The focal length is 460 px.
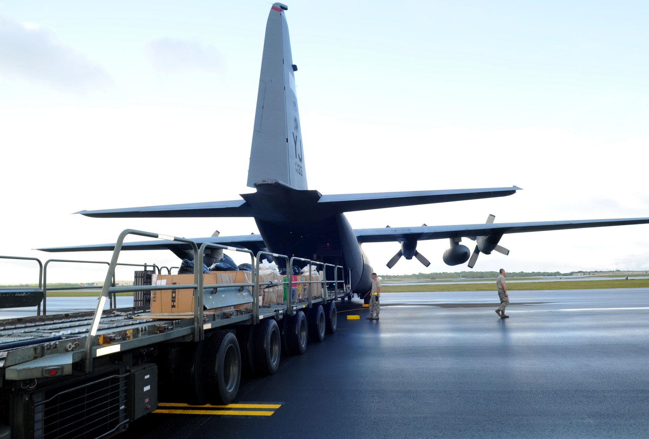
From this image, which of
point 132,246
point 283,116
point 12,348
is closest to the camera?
point 12,348

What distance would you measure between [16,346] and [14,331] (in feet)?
7.27

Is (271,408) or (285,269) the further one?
(285,269)

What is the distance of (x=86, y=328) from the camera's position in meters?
5.44

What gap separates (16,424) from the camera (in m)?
3.31

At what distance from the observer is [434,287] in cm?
5212

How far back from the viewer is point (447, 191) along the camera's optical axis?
38.3ft

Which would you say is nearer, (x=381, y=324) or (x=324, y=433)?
(x=324, y=433)

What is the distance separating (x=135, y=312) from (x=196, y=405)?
3.28 meters

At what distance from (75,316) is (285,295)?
160 inches

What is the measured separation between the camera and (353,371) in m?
8.09

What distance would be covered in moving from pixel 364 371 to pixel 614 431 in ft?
13.1

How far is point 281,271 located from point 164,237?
9675 millimetres

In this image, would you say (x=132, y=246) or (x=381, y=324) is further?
(x=132, y=246)

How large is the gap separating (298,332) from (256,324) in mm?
2619

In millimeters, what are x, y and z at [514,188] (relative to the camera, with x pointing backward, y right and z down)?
(-11211, 4662, -755)

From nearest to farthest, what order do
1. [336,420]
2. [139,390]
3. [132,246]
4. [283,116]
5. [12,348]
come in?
[12,348], [139,390], [336,420], [283,116], [132,246]

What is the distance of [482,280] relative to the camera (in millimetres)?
78562

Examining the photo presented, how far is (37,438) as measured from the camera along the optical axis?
3.36 meters

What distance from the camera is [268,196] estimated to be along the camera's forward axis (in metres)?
12.5

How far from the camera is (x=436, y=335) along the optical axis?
12.4 m

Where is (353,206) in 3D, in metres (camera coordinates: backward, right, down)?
(-13.09, 0.84, -0.37)

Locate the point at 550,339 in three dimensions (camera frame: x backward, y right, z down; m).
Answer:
(-11.12, 5.50, 2.93)
